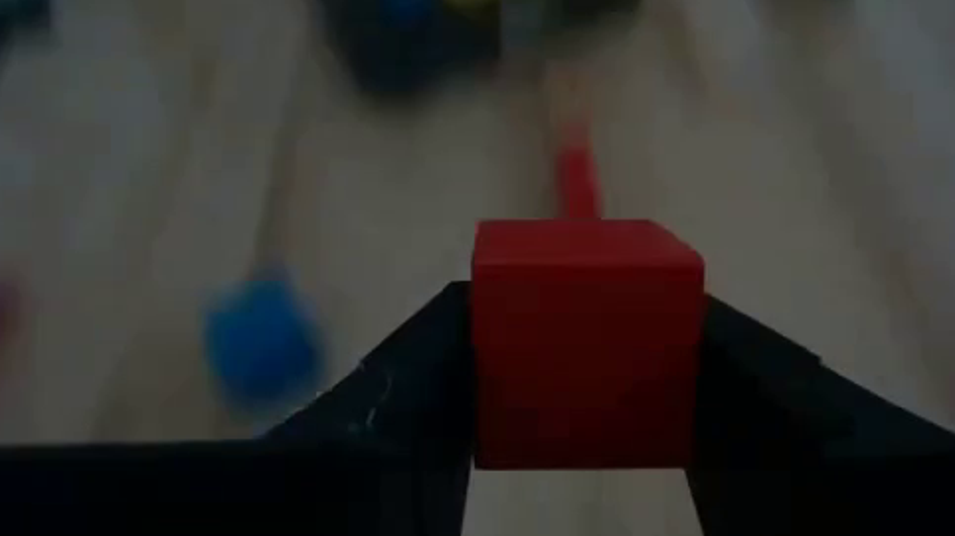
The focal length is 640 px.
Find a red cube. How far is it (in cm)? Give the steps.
Position in the image: (586, 341)
Edges: (473, 344), (696, 344)
Size in pixels = 696 − 473 = 223 px
True size ≈ 2.8 cm
Distance from the camera = focal length × true size / size in pixels = 640 × 2.8 / 223 = 8.0 cm
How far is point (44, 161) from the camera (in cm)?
33.2
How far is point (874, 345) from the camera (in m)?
0.229
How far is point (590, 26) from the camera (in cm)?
35.6
